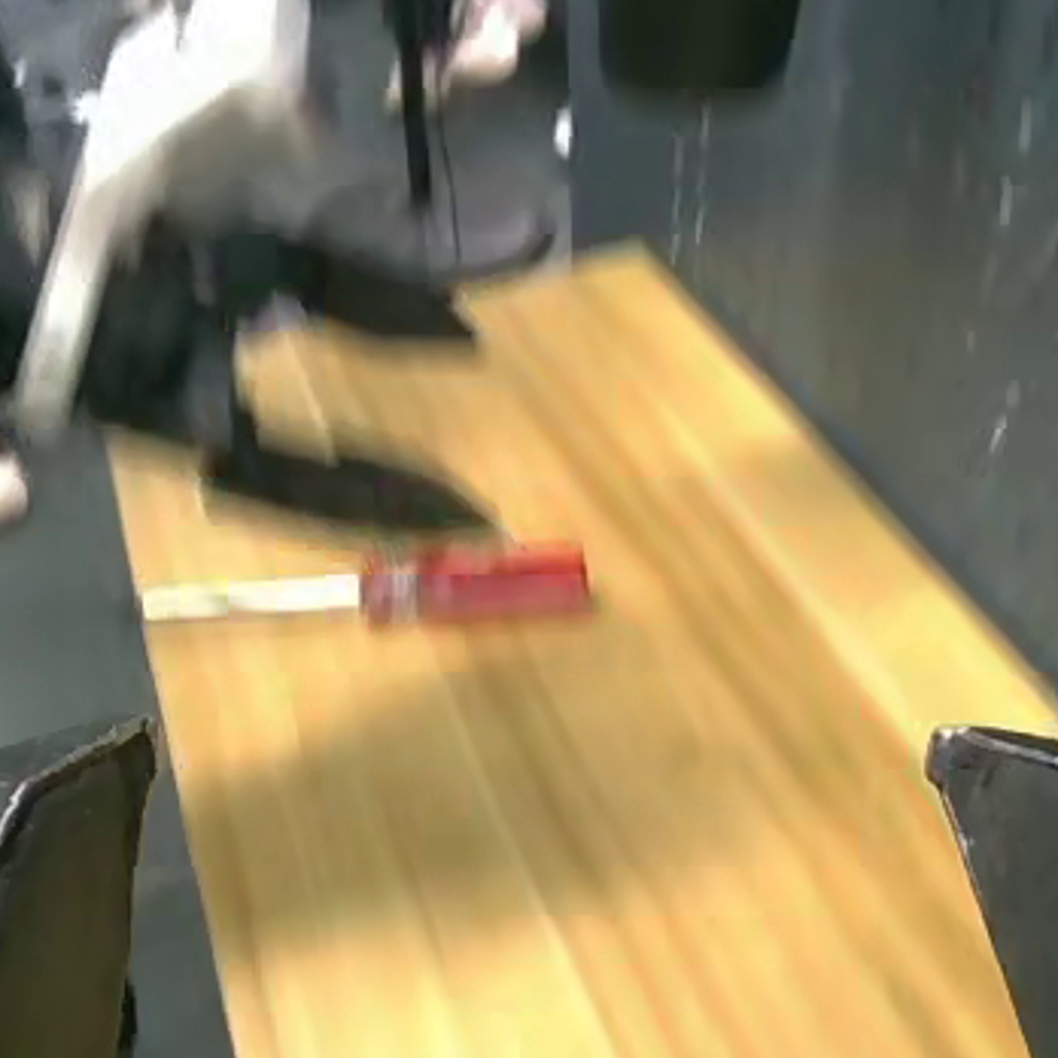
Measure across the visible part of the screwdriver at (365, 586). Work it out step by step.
Actual size ≈ 16.9 cm
Opposite edges: (140, 595), (587, 579)
Apparent size = √((587 − 140)² + (595 − 579)²) = 447 px
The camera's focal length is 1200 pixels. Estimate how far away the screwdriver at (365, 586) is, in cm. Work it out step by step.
Depth = focal length × actual size ÷ apparent size = 1200 × 16.9 ÷ 447 = 45.4 cm
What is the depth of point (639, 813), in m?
0.37
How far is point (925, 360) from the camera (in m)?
0.41
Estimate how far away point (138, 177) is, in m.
0.26
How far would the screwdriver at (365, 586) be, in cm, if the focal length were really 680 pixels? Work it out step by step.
Depth = focal length × actual size ÷ apparent size = 680 × 16.9 ÷ 447 = 25.7 cm
